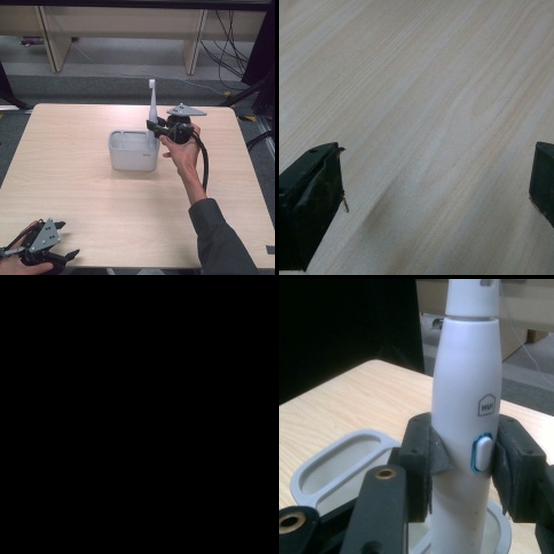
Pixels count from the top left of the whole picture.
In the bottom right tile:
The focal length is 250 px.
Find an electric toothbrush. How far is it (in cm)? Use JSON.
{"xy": [465, 410], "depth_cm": 8.2}
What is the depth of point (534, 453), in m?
0.073
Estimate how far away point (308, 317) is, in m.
0.830
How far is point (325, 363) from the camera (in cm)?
92.1
